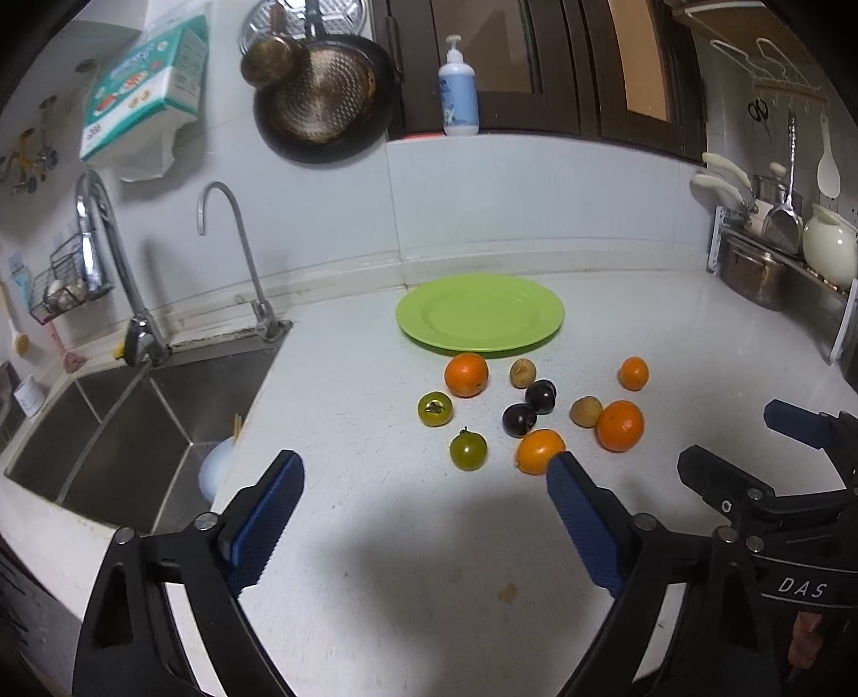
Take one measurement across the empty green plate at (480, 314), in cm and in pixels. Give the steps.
Real size ≈ 21.7 cm
Edges: (394, 314), (564, 314)
Apparent size = 564 - 394 = 170 px
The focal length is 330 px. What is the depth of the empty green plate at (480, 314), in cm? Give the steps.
Depth = focal length × real size / apparent size = 330 × 21.7 / 170 = 42.1 cm
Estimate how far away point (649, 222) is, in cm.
50.7
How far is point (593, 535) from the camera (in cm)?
7.0
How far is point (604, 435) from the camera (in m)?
0.223
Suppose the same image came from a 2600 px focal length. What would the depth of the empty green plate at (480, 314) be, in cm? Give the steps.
Depth = focal length × real size / apparent size = 2600 × 21.7 / 170 = 331.9 cm
